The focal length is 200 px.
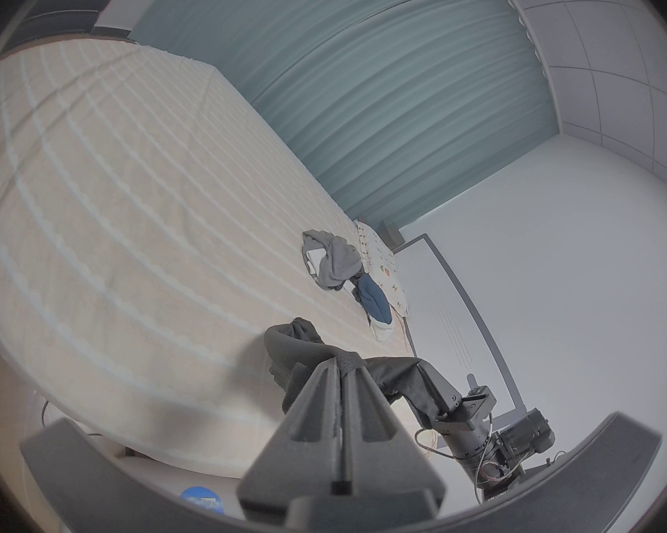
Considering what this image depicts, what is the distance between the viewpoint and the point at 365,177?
159.7 cm

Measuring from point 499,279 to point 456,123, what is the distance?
4.276ft

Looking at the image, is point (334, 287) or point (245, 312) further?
point (334, 287)

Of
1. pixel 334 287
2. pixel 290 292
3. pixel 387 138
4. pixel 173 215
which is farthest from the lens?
pixel 387 138

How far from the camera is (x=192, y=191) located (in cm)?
36.3

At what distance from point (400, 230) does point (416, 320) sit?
1.026m

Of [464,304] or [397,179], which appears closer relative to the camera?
[464,304]

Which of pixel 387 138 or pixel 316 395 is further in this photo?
pixel 387 138

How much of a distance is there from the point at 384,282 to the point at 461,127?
150.1 centimetres

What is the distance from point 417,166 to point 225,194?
1.613 m

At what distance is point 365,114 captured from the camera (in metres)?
1.265

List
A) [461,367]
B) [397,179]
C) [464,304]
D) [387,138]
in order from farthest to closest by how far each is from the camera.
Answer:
[397,179] → [387,138] → [464,304] → [461,367]

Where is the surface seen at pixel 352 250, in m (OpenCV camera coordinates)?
(0.068, -0.057, 0.715)

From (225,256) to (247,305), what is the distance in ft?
0.358

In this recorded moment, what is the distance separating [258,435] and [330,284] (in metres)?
0.450

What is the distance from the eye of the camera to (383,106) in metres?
1.224

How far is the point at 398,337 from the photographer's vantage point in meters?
1.042

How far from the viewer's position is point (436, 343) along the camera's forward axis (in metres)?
1.018

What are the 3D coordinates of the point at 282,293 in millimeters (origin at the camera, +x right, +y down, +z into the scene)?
(-124, 65, 470)

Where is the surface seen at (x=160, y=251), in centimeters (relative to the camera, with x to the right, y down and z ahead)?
(-27.7, -2.2, 25.9)

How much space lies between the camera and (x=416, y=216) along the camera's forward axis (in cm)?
185.9

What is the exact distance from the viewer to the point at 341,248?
69.3 cm

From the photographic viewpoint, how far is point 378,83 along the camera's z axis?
111.0 cm
